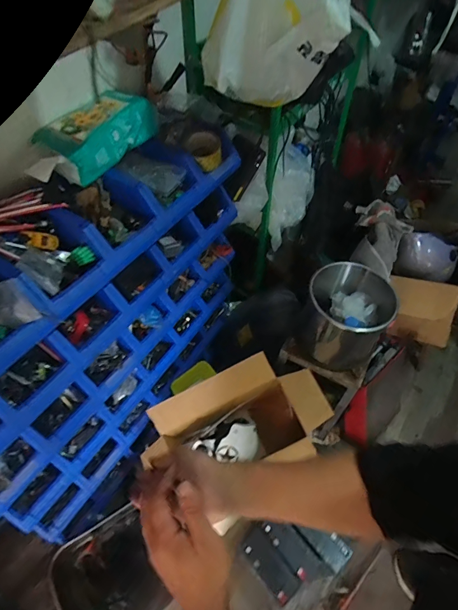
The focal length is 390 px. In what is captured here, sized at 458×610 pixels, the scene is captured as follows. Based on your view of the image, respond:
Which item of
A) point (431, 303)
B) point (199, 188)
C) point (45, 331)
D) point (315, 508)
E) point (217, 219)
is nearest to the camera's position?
point (315, 508)

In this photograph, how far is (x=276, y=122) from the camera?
3.520 ft

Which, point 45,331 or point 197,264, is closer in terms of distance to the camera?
point 45,331

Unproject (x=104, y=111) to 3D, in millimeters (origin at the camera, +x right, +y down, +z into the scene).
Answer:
(-259, -405, 809)

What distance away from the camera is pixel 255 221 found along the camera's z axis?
1.346 m

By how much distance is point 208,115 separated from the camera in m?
1.091

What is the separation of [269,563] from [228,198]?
1045 millimetres

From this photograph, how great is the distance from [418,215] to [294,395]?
2022mm

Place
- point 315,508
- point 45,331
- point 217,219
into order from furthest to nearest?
point 217,219 > point 45,331 > point 315,508

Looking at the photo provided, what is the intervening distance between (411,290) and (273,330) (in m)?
0.485

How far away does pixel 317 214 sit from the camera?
1333mm

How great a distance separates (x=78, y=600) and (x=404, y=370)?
1.460m

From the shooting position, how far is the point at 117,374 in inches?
39.39

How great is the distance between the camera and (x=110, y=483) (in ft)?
4.392

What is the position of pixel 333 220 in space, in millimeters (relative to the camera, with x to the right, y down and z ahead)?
(358, -289, 1321)

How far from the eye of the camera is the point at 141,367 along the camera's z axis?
3.824 feet

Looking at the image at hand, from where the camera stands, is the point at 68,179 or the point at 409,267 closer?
the point at 68,179

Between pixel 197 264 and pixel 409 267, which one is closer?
pixel 197 264

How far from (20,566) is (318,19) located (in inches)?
64.40

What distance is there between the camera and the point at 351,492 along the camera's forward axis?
1.368 feet

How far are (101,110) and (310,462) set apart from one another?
0.795 meters

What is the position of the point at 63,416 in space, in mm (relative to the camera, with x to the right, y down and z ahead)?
(-407, 273, 952)

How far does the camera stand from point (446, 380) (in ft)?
5.575
